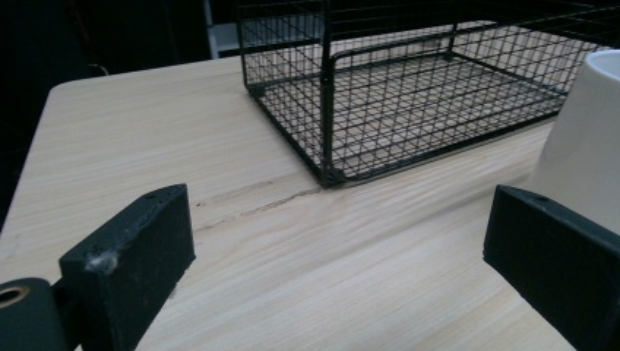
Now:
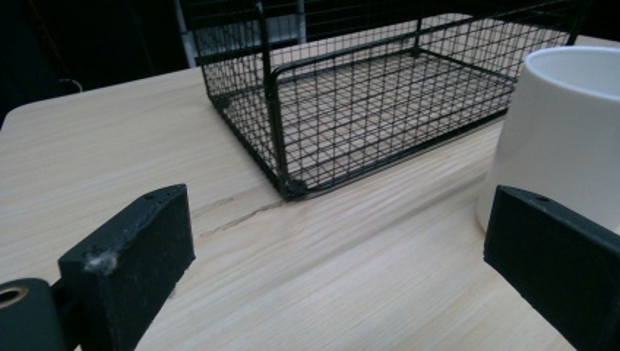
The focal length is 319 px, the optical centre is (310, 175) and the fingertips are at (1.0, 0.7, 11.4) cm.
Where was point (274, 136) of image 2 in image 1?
[322, 123]
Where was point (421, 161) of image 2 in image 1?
[458, 160]
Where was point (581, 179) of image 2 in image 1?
out of view
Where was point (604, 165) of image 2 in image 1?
out of view
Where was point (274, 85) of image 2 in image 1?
[330, 70]
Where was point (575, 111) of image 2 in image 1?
out of view
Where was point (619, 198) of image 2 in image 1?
out of view
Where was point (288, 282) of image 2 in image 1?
[322, 267]
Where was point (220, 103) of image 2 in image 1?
[257, 91]
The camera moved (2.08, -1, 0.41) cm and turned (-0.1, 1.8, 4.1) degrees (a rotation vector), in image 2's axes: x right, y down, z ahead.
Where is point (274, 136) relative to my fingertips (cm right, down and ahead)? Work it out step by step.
Match in image 1: (322, 123)
Lens distortion: small
Without the rotation = (322, 123) rotated by (0.1, -1.8, -4.1) degrees = (308, 122)
Disparity in x = 308 − 274 = 34 px
Pixels from centre = 308 − 310 = -2 px
Depth = (focal length × move right − pixels from centre × move ahead) ÷ disparity = (319 × 2.08 − (-2) × 0.41) ÷ 34 = (663.52 − (-0.82)) ÷ 34 = 664.34 ÷ 34 = 19.5 cm
Right of the camera = (x − centre x) × depth ÷ focal length = (274 − 310) × 19.5 ÷ 319 = -2.2 cm
Down from the camera = (y − centre y) × depth ÷ focal length = (136 − 175) × 19.5 ÷ 319 = -2.4 cm
Offset = (right, down, depth) − fingertips = (-2.2, -2.4, 19.5) − (1.0, 0.7, 11.4) = (-3.2, -3.1, 8.1) cm
If I closed now, would that point be between the fingertips? no
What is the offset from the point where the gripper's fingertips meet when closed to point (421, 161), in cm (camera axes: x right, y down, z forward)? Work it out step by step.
Match in image 1: (458, 160)
Lens distortion: small
Without the rotation = (458, 160) rotated by (0.1, -1.8, -4.1) degrees = (445, 150)
Disparity in x = 445 − 421 = 24 px
Pixels from centre = 445 − 310 = 135 px
Depth = (focal length × move right − pixels from centre × move ahead) ÷ disparity = (319 × 2.08 − 135 × 0.41) ÷ 24 = (663.52 − 55.35) ÷ 24 = 608.17 ÷ 24 = 25.3 cm
Right of the camera = (x − centre x) × depth ÷ focal length = (421 − 310) × 25.3 ÷ 319 = 8.8 cm
Down from the camera = (y − centre y) × depth ÷ focal length = (161 − 175) × 25.3 ÷ 319 = -1.1 cm
Offset = (right, down, depth) − fingertips = (8.8, -1.1, 25.3) − (1.0, 0.7, 11.4) = (7.8, -1.8, 13.9) cm
If I closed now, would that point be between the fingertips? no
